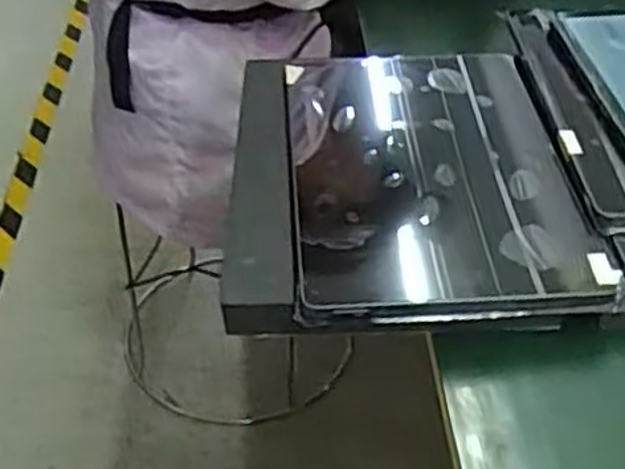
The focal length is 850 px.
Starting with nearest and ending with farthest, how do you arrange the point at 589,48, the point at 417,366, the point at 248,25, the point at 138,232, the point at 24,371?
the point at 589,48 < the point at 248,25 < the point at 417,366 < the point at 24,371 < the point at 138,232

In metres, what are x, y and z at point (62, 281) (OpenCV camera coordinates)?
(-0.466, 0.088, 1.603)

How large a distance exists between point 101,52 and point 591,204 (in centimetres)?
69.6

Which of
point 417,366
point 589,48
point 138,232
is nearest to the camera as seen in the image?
point 589,48

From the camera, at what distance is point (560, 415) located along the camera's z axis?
42.9 cm

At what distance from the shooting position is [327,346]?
1.306 m

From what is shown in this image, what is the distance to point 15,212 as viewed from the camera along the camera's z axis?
181.6 cm

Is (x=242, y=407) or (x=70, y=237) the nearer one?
(x=242, y=407)

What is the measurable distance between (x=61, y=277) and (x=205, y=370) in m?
0.393

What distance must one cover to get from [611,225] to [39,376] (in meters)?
1.184

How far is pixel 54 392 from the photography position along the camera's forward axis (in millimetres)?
1420

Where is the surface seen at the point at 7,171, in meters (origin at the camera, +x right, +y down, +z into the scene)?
(-0.735, -0.152, 2.070)

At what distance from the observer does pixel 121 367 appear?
1.428 meters

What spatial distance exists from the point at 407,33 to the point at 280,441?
0.695 metres

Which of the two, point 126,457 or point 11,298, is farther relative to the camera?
point 11,298

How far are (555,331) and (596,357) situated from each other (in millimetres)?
26

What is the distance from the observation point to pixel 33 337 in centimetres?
152.6

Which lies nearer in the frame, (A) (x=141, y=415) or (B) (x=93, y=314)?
(A) (x=141, y=415)

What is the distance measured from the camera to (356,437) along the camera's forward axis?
126.7cm

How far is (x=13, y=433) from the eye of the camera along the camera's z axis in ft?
4.509

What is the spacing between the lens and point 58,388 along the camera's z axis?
4.665 feet

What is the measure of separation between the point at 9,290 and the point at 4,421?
31.8cm

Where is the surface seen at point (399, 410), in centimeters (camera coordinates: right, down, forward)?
(13.0, 26.2, 126.3)
